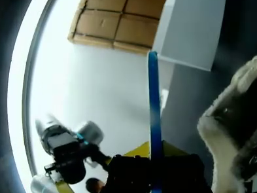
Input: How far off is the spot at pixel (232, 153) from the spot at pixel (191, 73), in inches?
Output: 16.4 inches.
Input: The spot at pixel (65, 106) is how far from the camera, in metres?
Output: 1.678 metres.
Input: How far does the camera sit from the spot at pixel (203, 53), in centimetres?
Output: 29.7 centimetres.
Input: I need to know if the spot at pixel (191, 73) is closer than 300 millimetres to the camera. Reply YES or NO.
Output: NO.
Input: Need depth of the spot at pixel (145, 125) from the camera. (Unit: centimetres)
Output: 163.8 centimetres.
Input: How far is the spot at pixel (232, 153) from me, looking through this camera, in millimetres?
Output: 73 millimetres.
